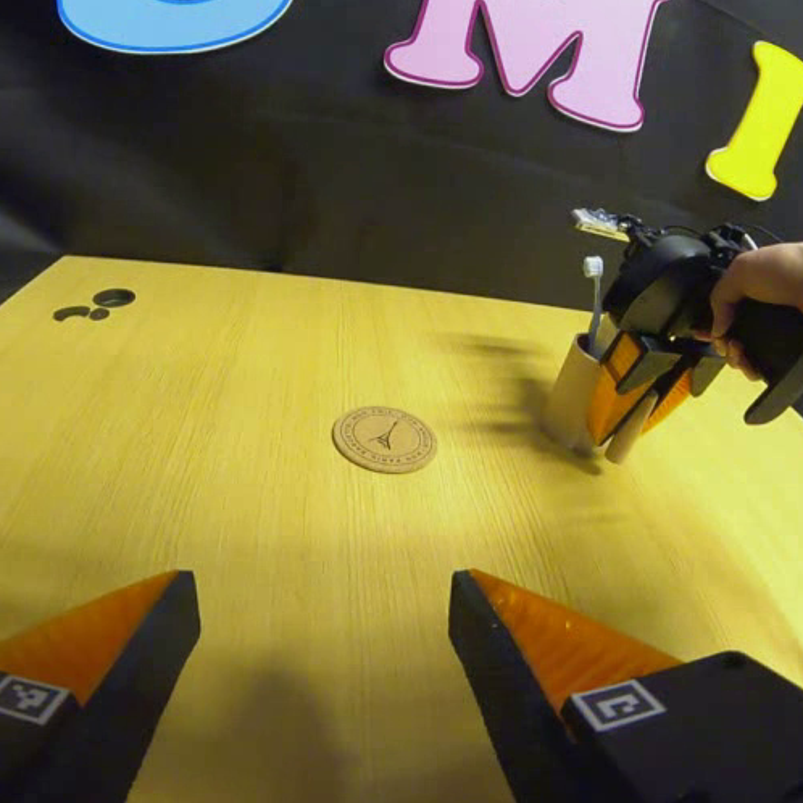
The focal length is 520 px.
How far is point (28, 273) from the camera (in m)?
0.639
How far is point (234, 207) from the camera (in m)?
0.632
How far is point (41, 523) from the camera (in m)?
0.290
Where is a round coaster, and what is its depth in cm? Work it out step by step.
Location: (379, 436)
Endpoints: (334, 429), (434, 449)
Apparent size = sqrt((434 - 334)**2 + (449 - 429)**2) = 102 px
Real size ~ 8.6 cm
Depth = focal length * real size / apparent size = 520 * 8.6 / 102 = 43.8 cm
